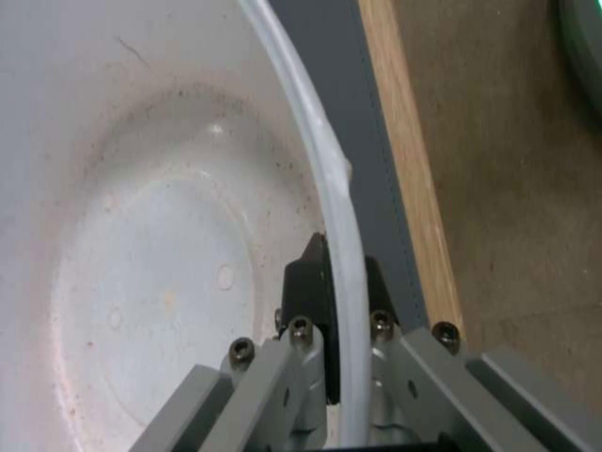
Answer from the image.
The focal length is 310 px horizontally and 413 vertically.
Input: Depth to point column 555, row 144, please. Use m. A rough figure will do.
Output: 0.71 m
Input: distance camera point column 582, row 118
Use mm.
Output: 702 mm
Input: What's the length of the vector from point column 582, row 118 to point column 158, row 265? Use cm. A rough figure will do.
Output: 92 cm
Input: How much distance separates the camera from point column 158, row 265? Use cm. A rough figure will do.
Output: 19 cm
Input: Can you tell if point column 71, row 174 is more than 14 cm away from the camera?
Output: yes
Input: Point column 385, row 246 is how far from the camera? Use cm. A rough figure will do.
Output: 17 cm
